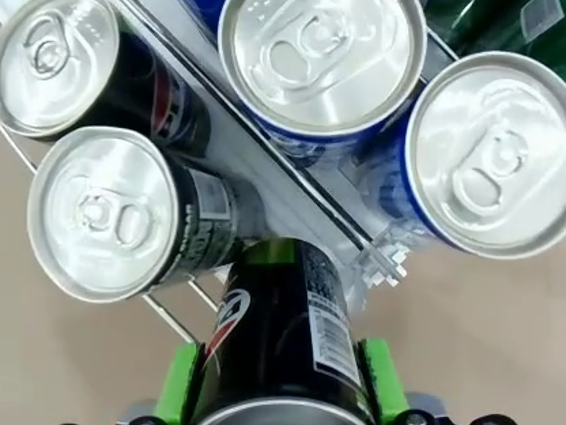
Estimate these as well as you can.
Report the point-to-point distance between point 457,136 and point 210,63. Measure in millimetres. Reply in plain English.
Just about 175 mm.
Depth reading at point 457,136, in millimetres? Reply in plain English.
114 mm.
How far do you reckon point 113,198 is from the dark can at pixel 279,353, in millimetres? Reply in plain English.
My estimate is 61 mm.
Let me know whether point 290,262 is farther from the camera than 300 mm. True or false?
false
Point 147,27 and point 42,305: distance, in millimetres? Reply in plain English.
Looks like 178 mm.
